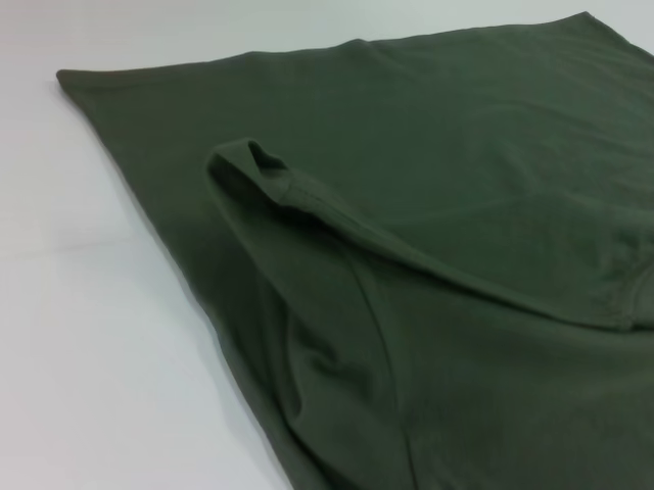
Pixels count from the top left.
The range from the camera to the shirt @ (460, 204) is 0.357 m.
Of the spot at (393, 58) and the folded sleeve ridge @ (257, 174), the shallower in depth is the folded sleeve ridge @ (257, 174).
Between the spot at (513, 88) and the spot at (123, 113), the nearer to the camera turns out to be the spot at (123, 113).
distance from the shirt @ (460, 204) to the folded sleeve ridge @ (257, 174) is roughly 0.118 m
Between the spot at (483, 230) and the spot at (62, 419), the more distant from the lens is the spot at (483, 230).
